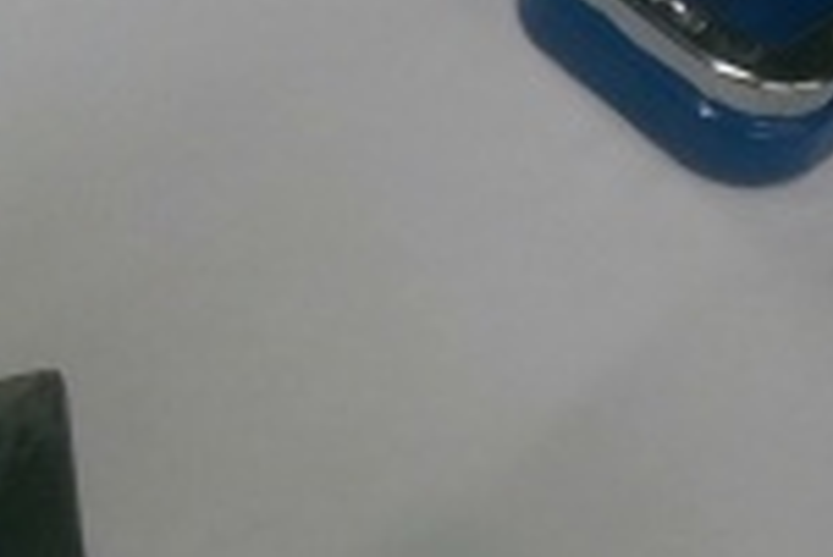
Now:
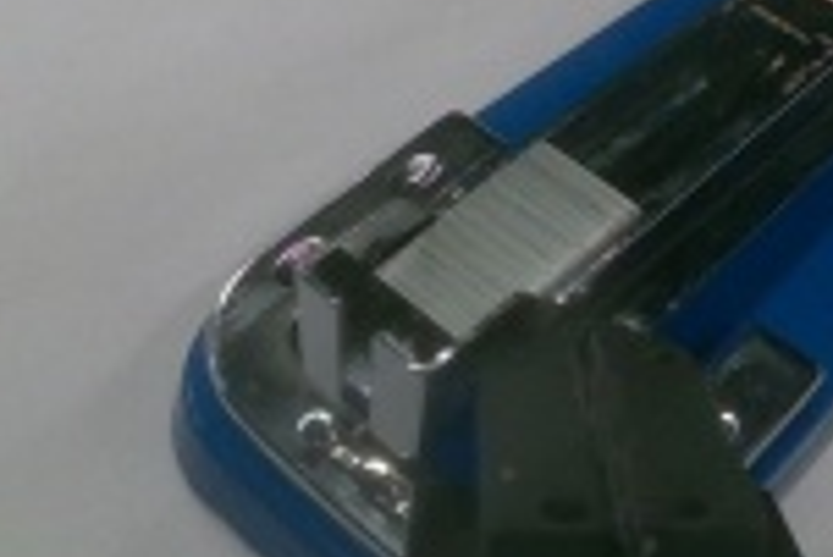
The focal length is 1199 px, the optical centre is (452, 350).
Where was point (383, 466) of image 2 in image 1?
[681, 5]
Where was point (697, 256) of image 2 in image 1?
out of view
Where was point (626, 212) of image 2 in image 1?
out of view
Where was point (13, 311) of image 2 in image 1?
out of view
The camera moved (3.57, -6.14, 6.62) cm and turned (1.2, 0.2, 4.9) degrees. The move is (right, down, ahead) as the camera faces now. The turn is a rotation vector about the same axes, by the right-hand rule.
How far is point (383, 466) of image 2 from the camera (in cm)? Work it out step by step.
Match in image 1: (681, 5)
Lens distortion: small
Without the rotation = (681, 5) rotated by (-1.2, -0.2, -4.9) degrees = (646, 14)
Parallax in y = 14 - 466 = -452 px
Pixels from centre = 14 - 350 = -336 px
Depth = (focal length * move down - pixels from centre * move ahead) / parallax = (1199 * (-6.14) - (-336) * 6.62) / (-452) = (-7361.86 - (-2224.32)) / (-452) = -5137.54 / (-452) = 11.4 cm
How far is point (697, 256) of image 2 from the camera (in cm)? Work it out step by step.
Match in image 1: out of view, so can't triangulate
Estimated depth: about 11.9 cm
